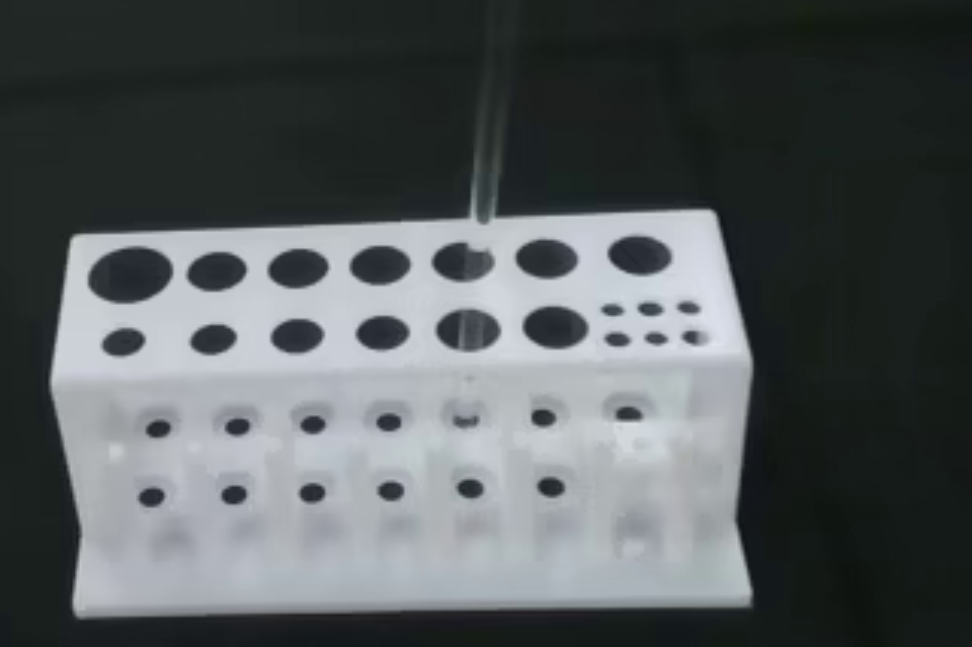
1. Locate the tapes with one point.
I'd need a view that shows the tapes, and this one doesn't.
